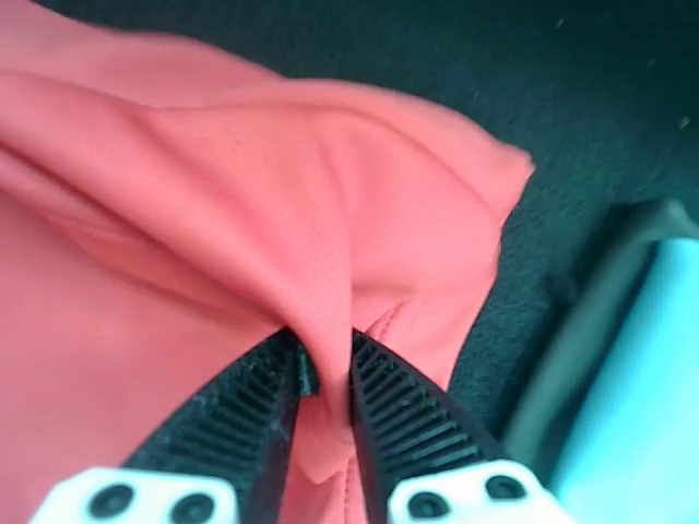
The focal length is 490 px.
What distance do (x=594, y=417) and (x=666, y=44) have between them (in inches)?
4.98

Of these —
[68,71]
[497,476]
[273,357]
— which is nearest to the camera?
[497,476]

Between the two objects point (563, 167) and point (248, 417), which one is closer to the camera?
point (248, 417)

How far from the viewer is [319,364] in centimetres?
12.0

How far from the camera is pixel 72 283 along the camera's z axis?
0.15 m

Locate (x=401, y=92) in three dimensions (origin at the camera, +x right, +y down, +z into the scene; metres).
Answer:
(0.019, -0.053, 0.163)

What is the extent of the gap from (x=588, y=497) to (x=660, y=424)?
0.03 m

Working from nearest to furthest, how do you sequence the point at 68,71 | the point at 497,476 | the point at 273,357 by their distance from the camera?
the point at 497,476
the point at 273,357
the point at 68,71

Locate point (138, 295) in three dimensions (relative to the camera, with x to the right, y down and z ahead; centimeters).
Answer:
(-6.3, 1.2, 15.2)

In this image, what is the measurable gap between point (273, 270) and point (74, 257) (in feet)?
0.23

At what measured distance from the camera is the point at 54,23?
14.6 centimetres

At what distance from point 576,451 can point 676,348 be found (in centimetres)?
4.2

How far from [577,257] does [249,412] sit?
12.6cm

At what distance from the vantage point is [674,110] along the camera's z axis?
16.9cm

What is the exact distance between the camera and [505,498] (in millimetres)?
77

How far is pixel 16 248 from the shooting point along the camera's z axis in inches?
5.89

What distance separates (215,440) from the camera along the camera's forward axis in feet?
0.29

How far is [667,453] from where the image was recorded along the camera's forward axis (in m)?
0.14

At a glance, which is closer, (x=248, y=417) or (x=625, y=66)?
(x=248, y=417)

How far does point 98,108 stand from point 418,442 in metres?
0.12

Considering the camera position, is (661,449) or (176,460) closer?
(176,460)

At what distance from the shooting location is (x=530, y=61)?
0.542 ft

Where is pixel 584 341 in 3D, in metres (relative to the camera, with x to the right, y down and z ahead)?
(0.079, 0.029, 0.164)
